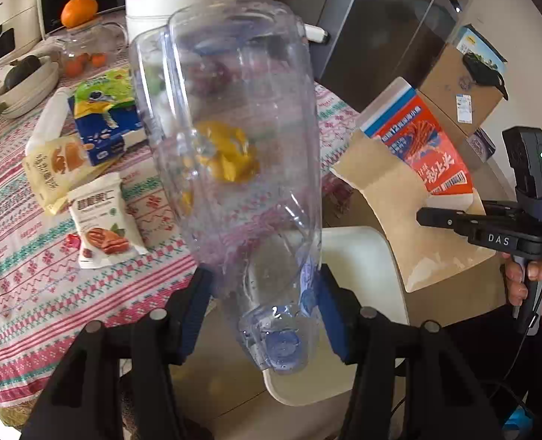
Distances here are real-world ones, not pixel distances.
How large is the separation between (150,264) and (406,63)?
986mm

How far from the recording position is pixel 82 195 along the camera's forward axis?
172 millimetres

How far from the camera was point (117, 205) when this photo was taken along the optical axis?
17.4 centimetres

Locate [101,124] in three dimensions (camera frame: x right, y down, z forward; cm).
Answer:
(-20.4, -11.5, 20.3)

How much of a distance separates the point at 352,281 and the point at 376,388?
0.372 meters

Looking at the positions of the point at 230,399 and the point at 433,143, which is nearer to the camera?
the point at 433,143

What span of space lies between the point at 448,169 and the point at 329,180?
0.528 ft

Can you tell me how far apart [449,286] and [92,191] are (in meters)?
1.042

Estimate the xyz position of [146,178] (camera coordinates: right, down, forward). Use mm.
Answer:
(-139, -46, 227)

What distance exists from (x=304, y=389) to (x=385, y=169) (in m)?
0.269

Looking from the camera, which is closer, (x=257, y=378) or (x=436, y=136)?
(x=436, y=136)

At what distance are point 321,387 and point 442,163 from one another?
29.0cm

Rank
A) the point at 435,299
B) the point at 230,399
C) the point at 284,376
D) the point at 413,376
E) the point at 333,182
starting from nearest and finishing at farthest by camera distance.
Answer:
the point at 413,376
the point at 284,376
the point at 333,182
the point at 230,399
the point at 435,299

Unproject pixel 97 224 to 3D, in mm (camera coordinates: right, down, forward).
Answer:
(-154, 5, 162)

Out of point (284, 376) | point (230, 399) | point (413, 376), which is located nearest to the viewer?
point (413, 376)

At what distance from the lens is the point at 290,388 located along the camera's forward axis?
213 millimetres

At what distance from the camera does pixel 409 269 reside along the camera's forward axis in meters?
0.217

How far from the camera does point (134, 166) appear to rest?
0.753ft

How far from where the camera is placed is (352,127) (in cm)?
33.7

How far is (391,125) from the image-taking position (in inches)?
7.06

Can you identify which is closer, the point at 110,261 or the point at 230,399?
the point at 110,261

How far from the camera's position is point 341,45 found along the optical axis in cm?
39.6

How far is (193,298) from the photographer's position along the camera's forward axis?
88 mm
